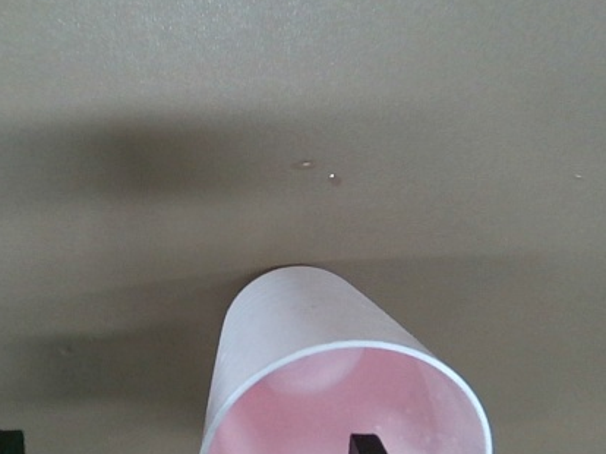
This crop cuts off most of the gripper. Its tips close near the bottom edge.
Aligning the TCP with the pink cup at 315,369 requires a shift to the right.
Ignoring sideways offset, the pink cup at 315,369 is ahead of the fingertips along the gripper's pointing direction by 6 cm.
